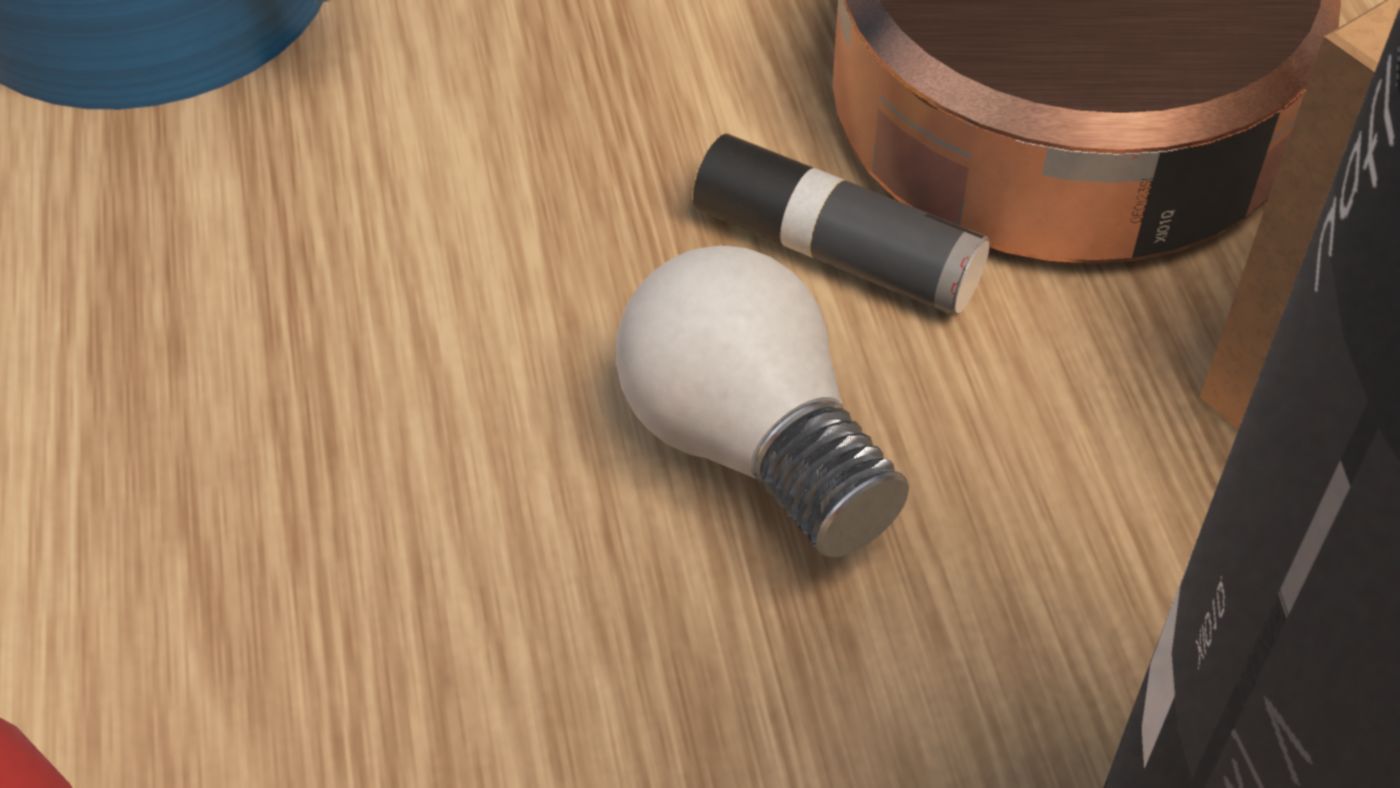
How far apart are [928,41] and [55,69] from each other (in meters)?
0.159

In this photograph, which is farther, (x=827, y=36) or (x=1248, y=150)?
(x=827, y=36)

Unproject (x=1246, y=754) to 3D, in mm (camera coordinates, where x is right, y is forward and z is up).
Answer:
(45, 151, -30)

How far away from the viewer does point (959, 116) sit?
0.292m

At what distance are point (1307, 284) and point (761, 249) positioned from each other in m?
0.184

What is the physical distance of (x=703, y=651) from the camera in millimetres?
267

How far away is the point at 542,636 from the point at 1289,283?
0.121 metres

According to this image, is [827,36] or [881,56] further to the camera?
[827,36]

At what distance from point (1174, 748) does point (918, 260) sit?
139 mm

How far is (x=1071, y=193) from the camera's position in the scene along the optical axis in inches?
11.60

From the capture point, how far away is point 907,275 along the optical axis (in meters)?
0.299

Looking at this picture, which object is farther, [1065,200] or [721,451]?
[1065,200]

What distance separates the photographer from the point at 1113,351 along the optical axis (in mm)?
301

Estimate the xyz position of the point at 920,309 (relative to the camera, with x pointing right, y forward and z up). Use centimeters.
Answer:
(3.7, 30.7, 1.4)

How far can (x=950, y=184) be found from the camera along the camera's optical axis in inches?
11.96

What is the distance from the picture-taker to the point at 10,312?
1.012ft

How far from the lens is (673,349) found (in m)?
0.266

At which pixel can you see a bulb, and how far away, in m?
(755, 390), 0.263 m
